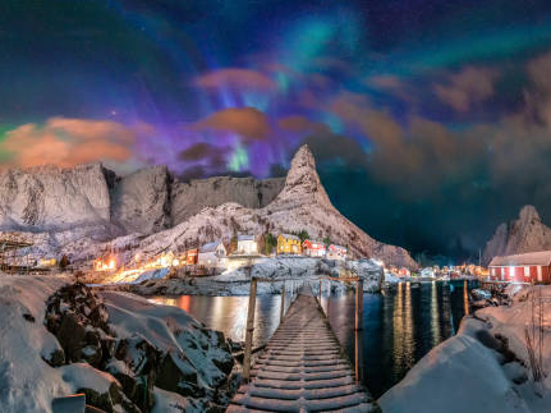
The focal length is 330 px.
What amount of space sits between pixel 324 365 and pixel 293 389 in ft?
7.99

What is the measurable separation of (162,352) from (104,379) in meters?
3.23

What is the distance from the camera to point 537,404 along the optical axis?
27.1ft

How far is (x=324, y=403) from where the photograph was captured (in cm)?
819

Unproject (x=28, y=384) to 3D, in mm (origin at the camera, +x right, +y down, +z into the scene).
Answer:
(-3974, 2899, 5687)

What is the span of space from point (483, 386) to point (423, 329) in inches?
1105

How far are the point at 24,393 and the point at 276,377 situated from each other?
6.58m

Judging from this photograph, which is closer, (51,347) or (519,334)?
(51,347)

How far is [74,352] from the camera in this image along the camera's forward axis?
767 centimetres

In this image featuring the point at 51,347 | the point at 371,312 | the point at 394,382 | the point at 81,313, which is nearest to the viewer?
the point at 51,347

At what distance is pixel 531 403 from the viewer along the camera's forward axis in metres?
8.41

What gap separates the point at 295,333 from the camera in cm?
1681

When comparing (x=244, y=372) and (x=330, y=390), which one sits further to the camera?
(x=244, y=372)

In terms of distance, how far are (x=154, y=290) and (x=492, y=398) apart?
8238cm

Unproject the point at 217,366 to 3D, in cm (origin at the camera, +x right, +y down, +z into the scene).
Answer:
(-241, 694, 1444)

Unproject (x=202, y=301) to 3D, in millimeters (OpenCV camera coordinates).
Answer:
(-13865, 18554, 65374)

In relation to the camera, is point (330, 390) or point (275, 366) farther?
point (275, 366)

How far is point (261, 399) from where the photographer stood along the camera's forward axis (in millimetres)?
8652

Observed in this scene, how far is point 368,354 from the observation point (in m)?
25.0

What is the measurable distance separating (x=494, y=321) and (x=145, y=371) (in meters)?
12.7

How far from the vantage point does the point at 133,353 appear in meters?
9.64

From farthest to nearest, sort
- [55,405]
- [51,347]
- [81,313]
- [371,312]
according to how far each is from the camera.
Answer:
[371,312] → [81,313] → [51,347] → [55,405]

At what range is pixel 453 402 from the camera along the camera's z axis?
880cm
